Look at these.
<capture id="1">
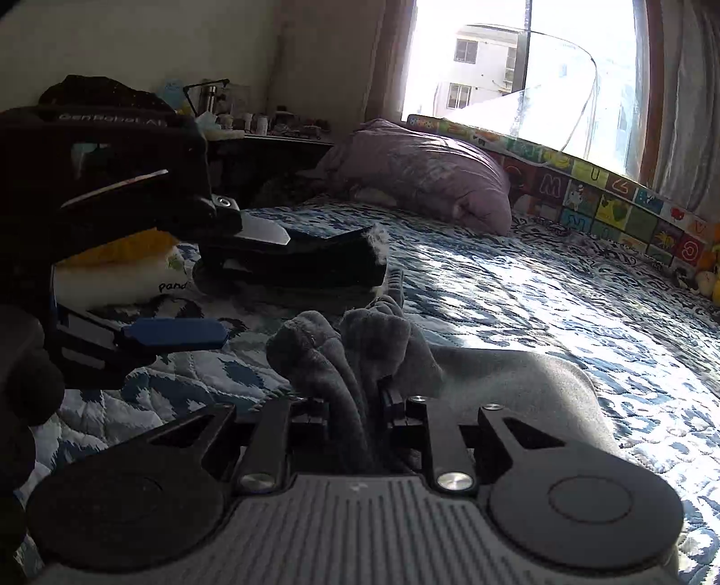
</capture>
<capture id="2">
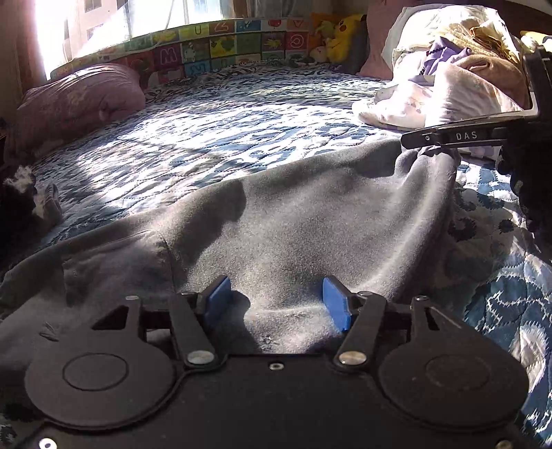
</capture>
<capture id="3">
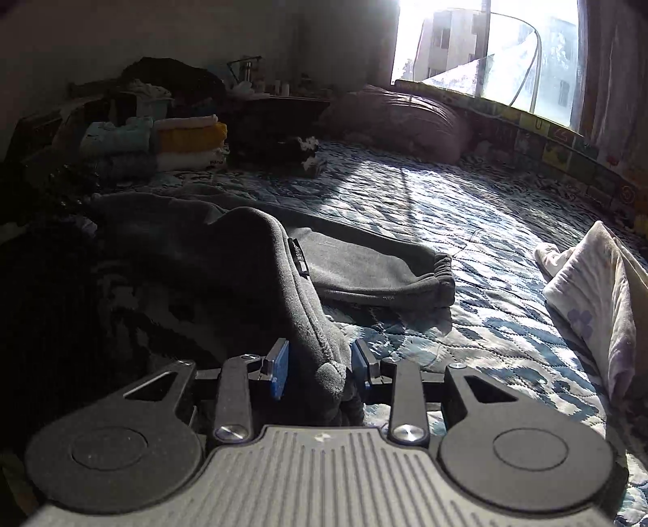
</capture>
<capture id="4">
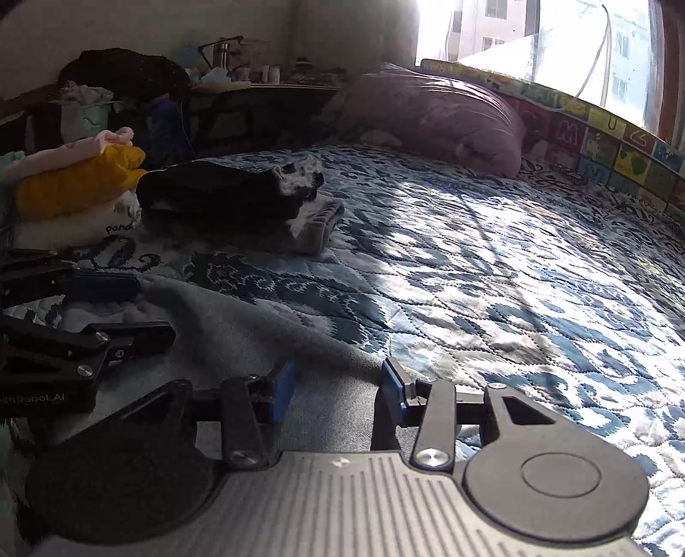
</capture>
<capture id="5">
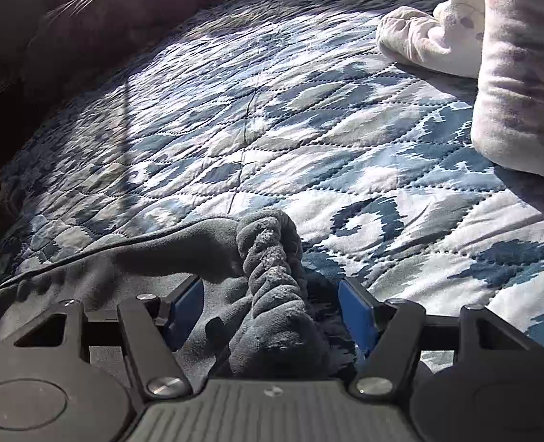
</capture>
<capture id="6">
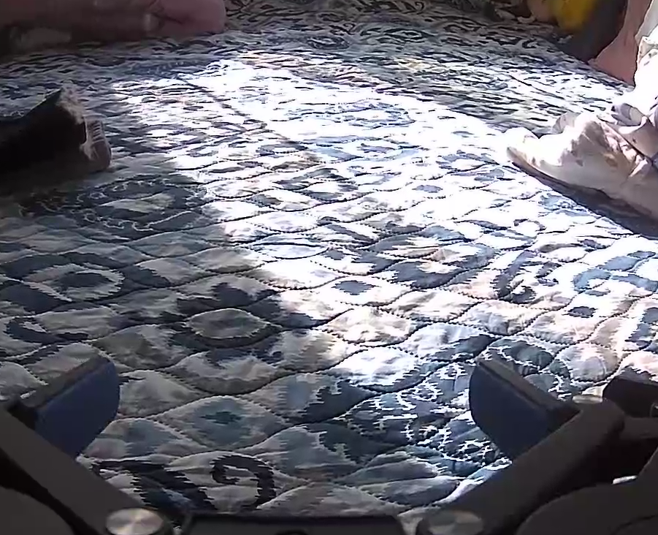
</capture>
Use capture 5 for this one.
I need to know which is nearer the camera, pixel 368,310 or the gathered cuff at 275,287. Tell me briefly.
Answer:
Pixel 368,310, it seems.
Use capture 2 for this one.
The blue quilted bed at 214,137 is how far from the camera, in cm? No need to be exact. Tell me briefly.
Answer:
The depth is 43 cm.
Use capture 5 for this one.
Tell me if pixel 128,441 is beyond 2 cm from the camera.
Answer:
yes
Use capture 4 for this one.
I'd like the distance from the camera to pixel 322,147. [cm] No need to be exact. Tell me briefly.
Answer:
That's 95 cm.
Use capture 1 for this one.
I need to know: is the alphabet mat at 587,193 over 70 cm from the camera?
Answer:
yes
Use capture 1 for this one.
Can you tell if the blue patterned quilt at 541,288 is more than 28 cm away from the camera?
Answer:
yes
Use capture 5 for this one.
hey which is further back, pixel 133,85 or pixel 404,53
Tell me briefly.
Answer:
Probably pixel 133,85.
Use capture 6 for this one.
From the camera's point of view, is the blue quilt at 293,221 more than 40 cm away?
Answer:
yes
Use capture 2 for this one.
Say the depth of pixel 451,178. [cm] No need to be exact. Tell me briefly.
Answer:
It's 19 cm away.
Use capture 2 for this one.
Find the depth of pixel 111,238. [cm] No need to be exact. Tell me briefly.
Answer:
It's roughly 18 cm from the lens.
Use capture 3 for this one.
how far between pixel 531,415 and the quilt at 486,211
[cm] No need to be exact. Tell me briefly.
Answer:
About 79 cm, straight-line.
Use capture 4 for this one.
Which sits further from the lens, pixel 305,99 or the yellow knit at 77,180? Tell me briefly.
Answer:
Probably pixel 305,99.
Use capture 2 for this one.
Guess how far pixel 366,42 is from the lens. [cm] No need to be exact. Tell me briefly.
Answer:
118 cm, roughly.
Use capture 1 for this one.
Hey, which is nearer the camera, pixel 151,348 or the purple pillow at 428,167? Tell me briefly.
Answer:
Pixel 151,348, I think.
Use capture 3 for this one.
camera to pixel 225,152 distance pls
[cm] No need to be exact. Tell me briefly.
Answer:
74 cm, roughly.
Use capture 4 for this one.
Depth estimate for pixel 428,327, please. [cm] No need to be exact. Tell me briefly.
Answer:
It's roughly 27 cm from the lens.
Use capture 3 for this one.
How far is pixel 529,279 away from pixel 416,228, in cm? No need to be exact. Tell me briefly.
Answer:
About 22 cm.
